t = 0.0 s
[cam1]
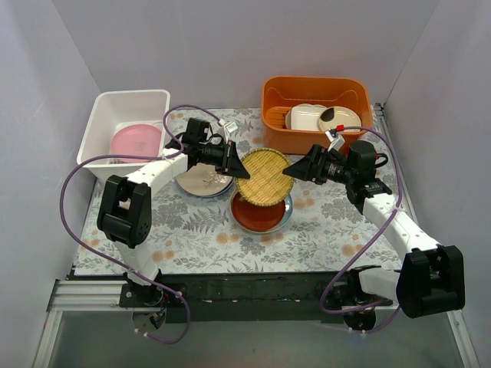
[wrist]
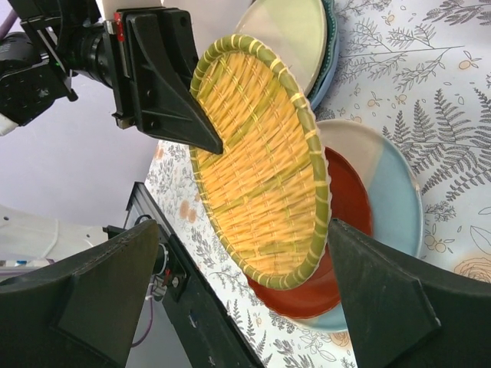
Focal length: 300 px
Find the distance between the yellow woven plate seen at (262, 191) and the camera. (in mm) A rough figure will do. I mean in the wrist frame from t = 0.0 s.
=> Approx. 220 mm
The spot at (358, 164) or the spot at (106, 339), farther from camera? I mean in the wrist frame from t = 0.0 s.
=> The spot at (358, 164)
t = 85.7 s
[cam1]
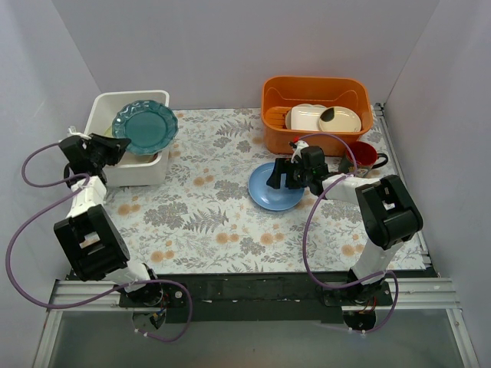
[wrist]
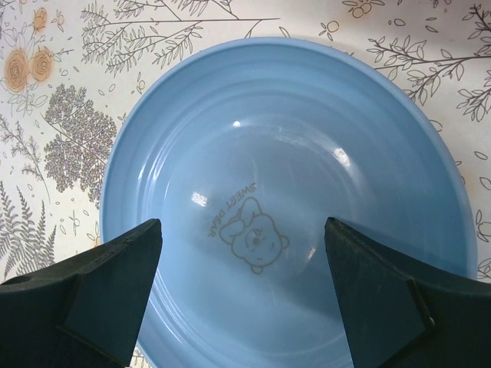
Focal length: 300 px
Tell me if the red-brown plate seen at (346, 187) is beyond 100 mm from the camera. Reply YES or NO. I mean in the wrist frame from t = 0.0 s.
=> YES
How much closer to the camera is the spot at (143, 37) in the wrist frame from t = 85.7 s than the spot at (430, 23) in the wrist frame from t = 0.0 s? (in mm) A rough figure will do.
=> 88 mm
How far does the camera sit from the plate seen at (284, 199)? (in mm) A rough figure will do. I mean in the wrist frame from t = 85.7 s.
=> Approx. 165 mm
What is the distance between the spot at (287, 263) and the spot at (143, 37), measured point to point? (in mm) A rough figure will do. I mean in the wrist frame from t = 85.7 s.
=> Approx. 179 mm
